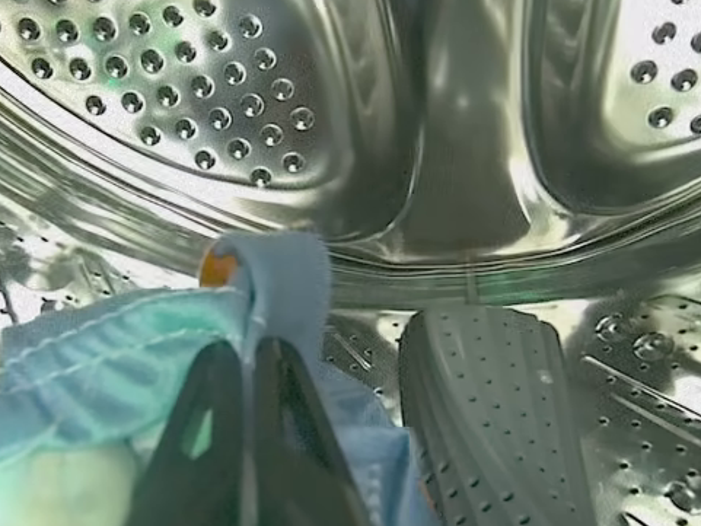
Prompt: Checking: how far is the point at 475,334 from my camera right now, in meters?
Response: About 0.269m

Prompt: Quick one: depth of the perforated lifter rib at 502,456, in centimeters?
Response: About 22.9cm

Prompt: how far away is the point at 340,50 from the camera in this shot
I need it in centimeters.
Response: About 27.6cm

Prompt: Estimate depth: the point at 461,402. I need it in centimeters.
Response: About 24.4cm

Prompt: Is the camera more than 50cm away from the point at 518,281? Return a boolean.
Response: False

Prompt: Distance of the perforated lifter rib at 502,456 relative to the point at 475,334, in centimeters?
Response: About 5.3cm

